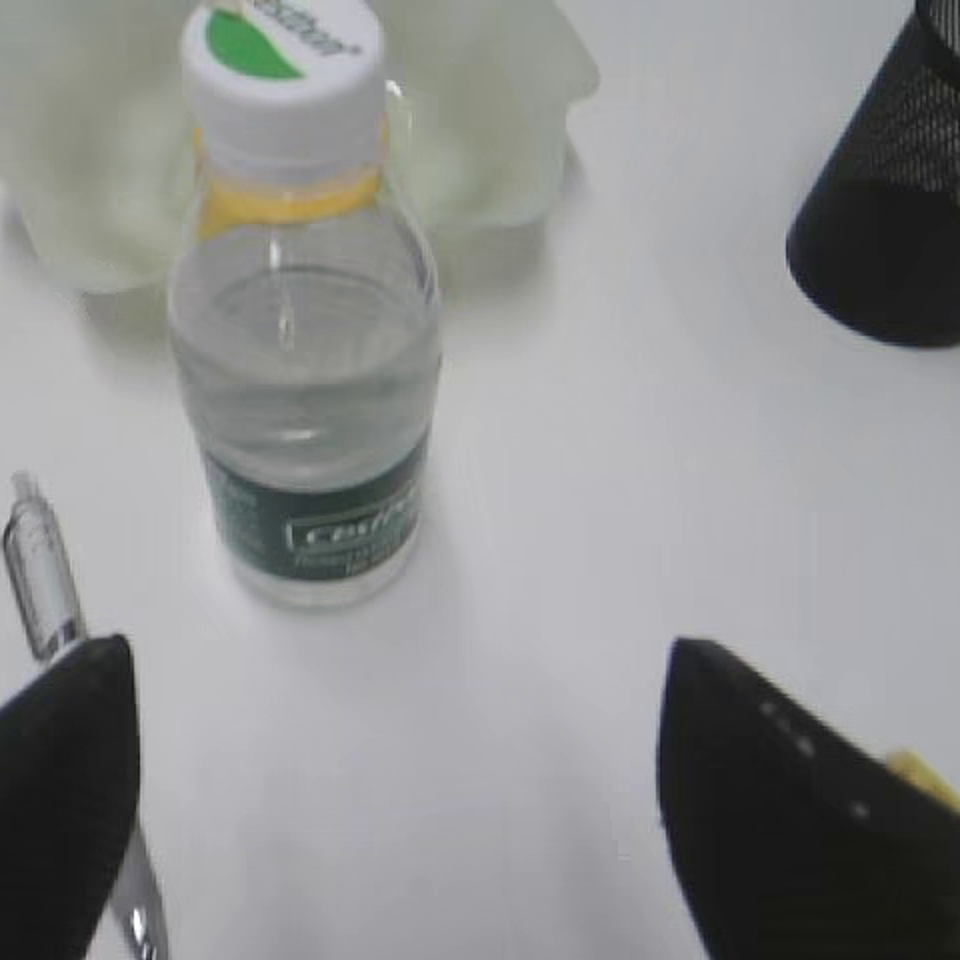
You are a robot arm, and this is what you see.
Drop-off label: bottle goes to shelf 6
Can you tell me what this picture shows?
A small clear bottle with a white cap and green label stands on a white surface near a pale green wavy-edged dish, a silver pen and a black mesh container, with two dark gripper fingers in the foreground.

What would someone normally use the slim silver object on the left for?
Writing

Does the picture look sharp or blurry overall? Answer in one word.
Blurry

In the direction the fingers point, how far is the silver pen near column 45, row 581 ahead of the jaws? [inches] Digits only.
5.6

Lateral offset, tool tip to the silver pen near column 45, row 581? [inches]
left 3.7

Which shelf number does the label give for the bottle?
Shelf 6

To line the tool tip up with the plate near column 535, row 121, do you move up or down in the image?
up

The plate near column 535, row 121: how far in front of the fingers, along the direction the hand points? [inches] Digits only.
10.2

